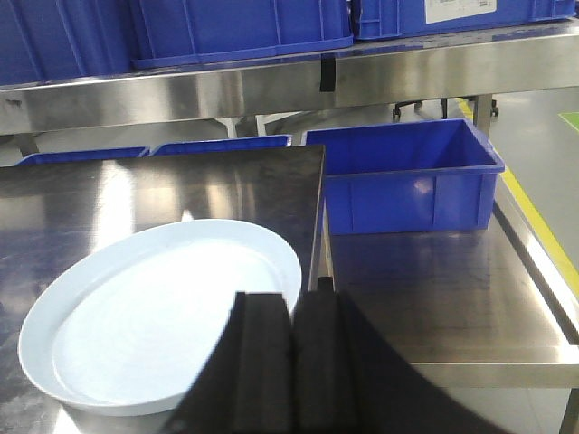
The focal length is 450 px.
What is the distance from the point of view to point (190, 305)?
12.20 inches

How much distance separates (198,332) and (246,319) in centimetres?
19.9

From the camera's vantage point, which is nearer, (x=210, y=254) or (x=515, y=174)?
(x=210, y=254)

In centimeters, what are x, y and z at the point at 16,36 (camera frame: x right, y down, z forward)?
(-37.0, -22.6, 62.2)

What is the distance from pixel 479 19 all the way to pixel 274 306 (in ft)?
2.27

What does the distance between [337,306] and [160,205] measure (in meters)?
0.39

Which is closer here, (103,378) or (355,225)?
(103,378)

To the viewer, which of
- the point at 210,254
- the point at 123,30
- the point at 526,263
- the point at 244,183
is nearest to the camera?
the point at 210,254

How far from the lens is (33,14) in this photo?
60.8cm

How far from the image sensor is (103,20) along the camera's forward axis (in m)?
0.64

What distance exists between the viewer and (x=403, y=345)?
2.597 ft

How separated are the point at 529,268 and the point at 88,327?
90.3 centimetres

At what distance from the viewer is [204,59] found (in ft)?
2.31

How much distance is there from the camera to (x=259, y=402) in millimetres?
78

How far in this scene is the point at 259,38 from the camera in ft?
2.28

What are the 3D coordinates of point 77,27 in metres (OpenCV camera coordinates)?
(-0.285, -0.236, 0.617)

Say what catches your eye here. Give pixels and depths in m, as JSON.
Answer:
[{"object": "side bin", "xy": [408, 182], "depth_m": 1.054}]

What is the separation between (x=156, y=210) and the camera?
0.46 meters
